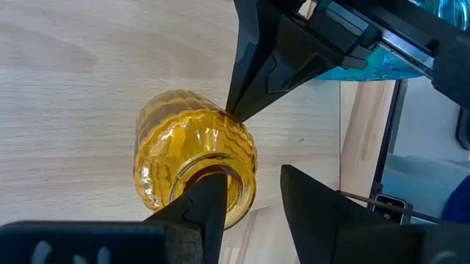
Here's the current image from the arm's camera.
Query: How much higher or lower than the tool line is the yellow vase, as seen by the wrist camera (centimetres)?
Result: up 1.5 cm
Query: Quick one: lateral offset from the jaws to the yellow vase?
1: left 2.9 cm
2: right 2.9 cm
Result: 1
